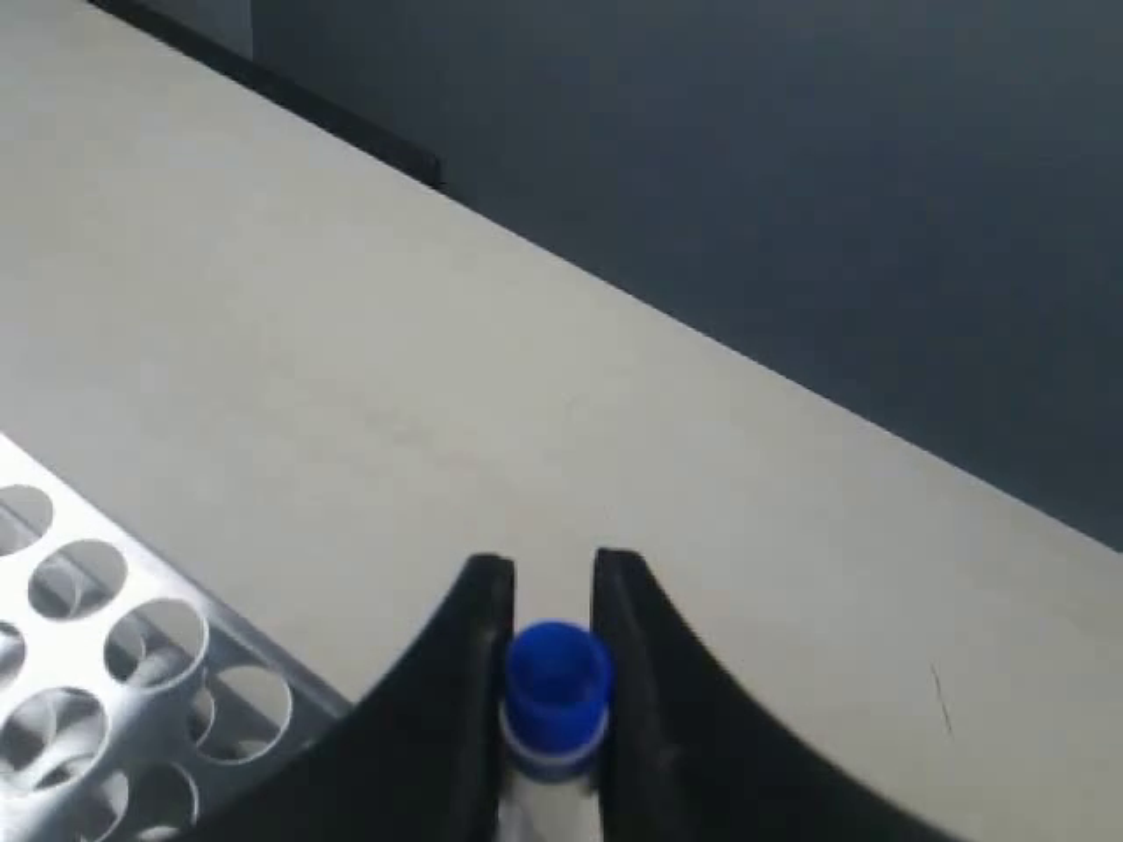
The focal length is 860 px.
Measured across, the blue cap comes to 0.011 meters.
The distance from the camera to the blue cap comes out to 0.094 meters.
